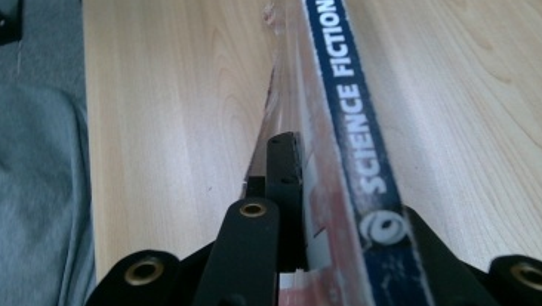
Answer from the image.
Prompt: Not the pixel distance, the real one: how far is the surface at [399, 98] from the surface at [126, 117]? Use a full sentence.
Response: The real-world distance between the surface at [399, 98] and the surface at [126, 117] is approximately 24.5cm.

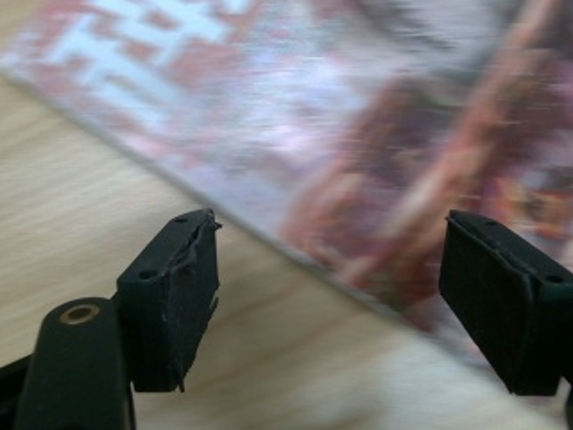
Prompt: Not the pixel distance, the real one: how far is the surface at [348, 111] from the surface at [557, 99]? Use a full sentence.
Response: The real-world distance between the surface at [348, 111] and the surface at [557, 99] is approximately 7.1cm.

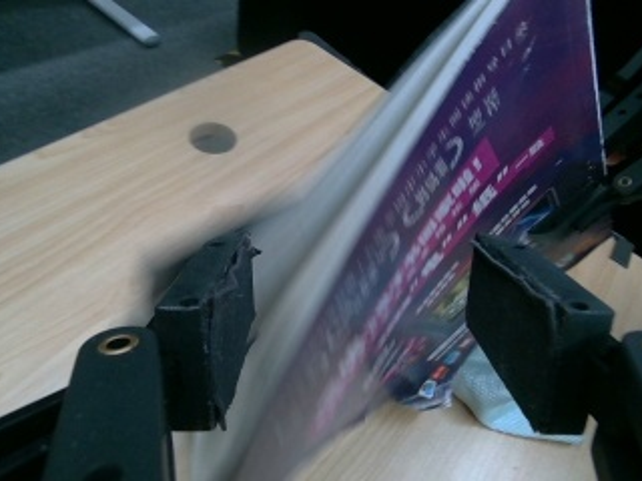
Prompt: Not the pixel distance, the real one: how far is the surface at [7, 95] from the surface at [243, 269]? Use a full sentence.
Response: The real-world distance between the surface at [7, 95] and the surface at [243, 269] is approximately 159.5cm.

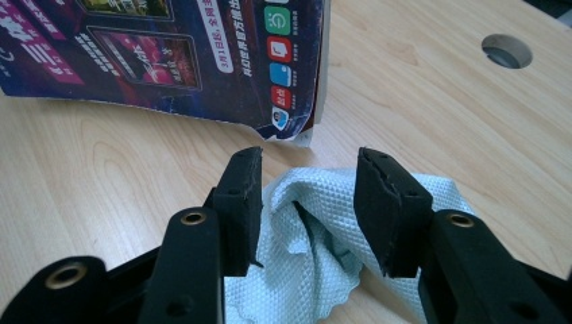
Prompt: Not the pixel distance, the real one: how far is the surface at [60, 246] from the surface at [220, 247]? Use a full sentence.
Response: The real-world distance between the surface at [60, 246] and the surface at [220, 247] is approximately 21.2cm.

